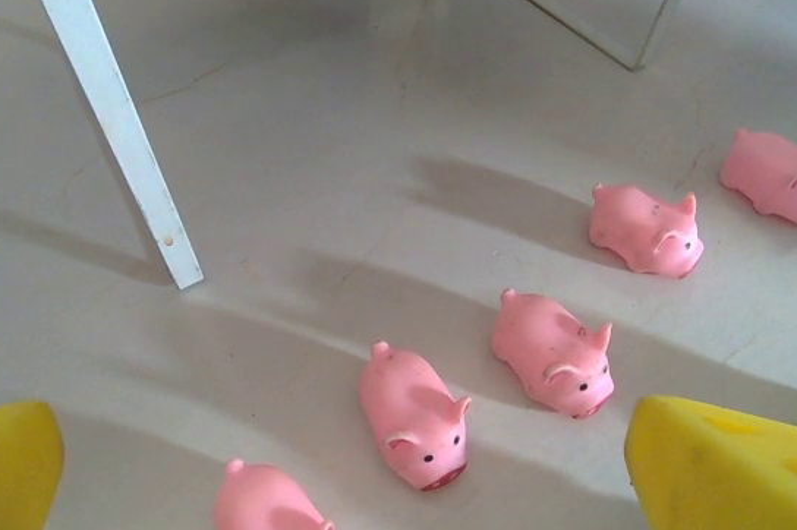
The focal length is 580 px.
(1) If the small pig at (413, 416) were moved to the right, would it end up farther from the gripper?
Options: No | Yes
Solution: Yes
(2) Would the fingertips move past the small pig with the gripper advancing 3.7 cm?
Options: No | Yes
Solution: No
